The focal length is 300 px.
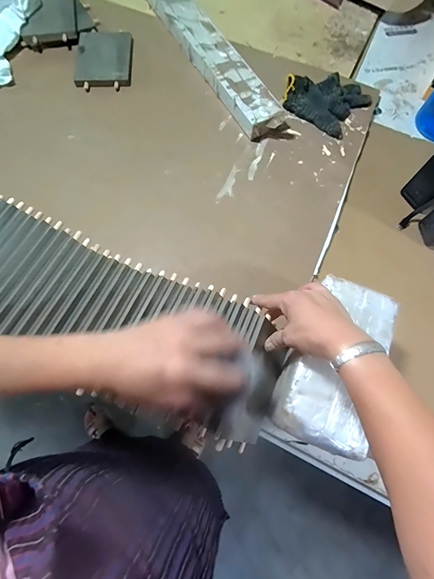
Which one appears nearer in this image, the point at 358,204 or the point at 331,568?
the point at 358,204

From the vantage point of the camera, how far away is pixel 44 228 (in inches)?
16.83

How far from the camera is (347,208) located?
22.70 inches

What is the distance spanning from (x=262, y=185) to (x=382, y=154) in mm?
273

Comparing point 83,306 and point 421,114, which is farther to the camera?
point 421,114

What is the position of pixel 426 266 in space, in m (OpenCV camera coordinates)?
(0.376, -0.042, 0.537)

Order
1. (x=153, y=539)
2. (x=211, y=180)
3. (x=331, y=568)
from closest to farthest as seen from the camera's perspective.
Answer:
(x=153, y=539) → (x=211, y=180) → (x=331, y=568)

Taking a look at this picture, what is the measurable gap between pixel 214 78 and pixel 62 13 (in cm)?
39.9

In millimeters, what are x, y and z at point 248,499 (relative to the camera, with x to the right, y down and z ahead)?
(131, 882, 1259)

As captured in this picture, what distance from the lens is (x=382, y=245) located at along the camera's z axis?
55.4cm

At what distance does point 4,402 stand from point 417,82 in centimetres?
170.7

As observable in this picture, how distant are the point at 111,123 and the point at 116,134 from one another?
2.7 centimetres

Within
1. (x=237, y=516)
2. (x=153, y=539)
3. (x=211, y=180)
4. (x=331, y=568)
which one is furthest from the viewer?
(x=237, y=516)

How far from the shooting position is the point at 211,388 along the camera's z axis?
29.3cm

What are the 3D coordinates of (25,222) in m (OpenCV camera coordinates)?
(-0.276, -0.097, 0.433)

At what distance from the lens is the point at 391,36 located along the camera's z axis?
0.754 meters

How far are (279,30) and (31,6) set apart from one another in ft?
1.822

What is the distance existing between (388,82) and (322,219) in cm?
43.2

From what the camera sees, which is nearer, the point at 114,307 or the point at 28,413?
the point at 114,307

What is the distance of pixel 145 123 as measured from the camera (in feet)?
2.350

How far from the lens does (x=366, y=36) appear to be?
0.731 meters

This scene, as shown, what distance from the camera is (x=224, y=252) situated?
1.766 feet

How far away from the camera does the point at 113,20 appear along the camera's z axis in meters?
0.719
